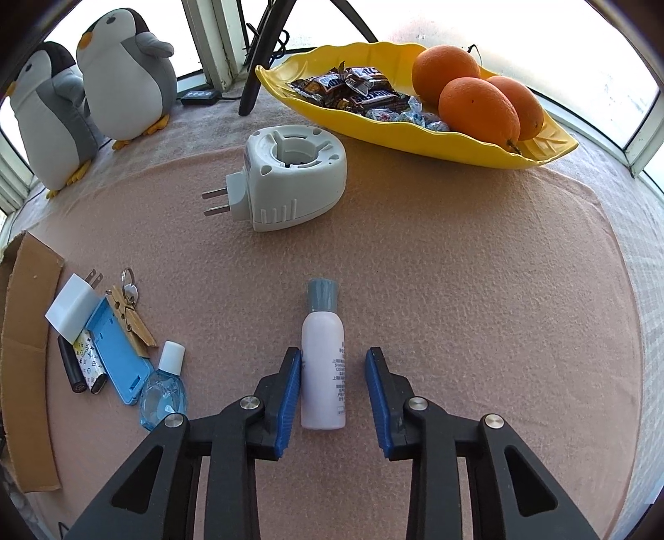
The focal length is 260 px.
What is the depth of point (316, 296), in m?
0.13
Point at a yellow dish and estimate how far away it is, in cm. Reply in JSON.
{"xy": [446, 148], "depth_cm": 12.7}
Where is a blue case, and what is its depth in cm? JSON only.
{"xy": [128, 370], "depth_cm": 11.9}
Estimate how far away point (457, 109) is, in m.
0.14
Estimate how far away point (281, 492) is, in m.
0.10
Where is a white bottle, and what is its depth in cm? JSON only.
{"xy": [323, 368], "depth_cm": 10.9}
